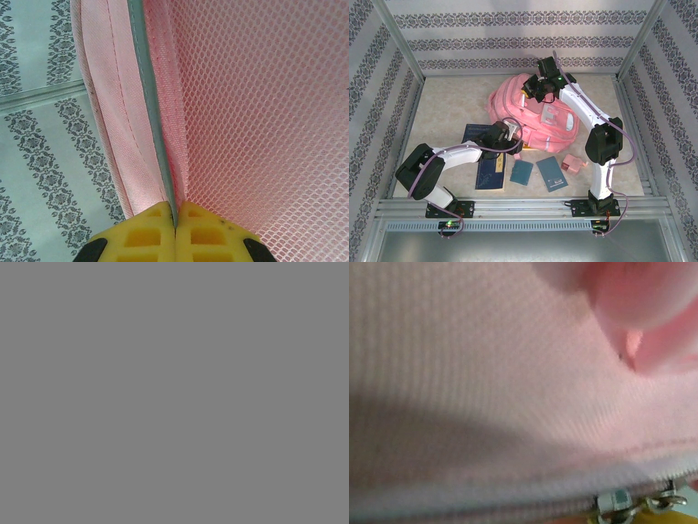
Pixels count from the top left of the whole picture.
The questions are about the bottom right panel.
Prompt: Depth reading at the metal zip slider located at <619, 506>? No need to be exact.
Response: 7 cm

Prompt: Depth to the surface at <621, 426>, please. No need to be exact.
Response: 8 cm

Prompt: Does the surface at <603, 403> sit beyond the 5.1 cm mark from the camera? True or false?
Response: true

